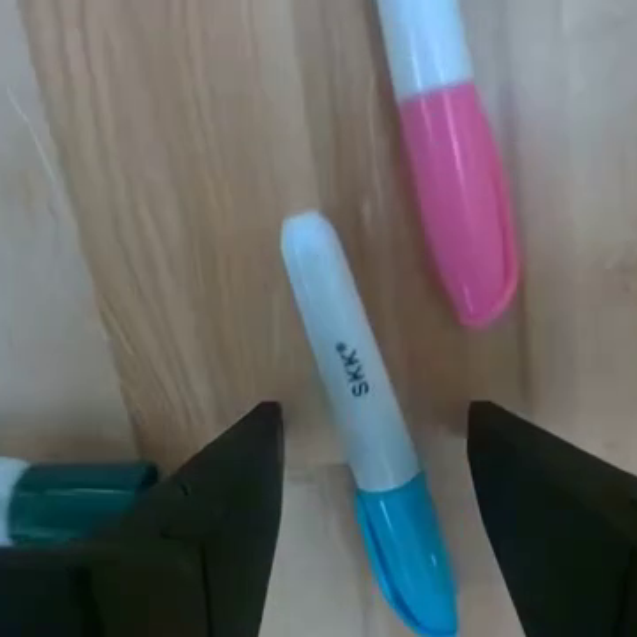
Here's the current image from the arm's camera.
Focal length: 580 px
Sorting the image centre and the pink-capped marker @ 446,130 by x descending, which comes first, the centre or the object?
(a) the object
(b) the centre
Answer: a
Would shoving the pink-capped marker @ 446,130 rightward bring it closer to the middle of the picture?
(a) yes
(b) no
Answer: b
